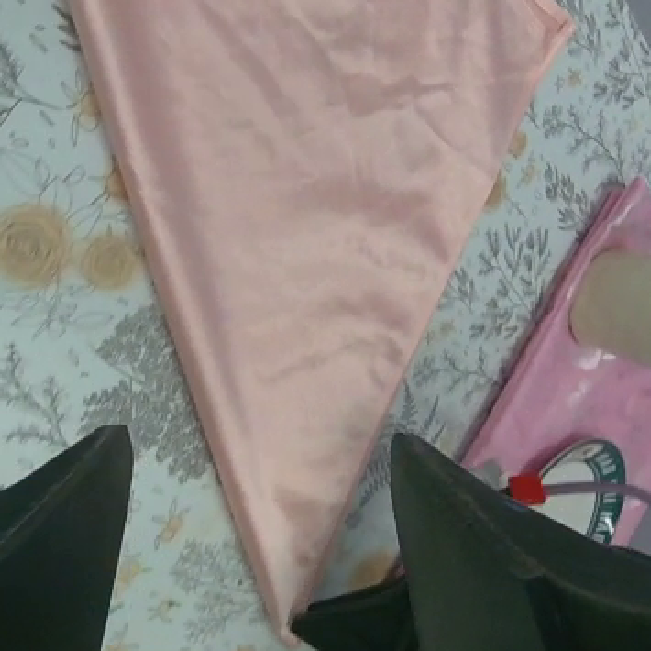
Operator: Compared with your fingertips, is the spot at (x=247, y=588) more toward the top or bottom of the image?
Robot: bottom
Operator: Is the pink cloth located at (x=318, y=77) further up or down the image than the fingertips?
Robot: up
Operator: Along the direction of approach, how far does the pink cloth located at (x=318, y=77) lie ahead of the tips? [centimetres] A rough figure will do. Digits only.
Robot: 28
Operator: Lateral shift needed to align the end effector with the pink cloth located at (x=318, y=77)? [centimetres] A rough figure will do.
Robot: right: 3
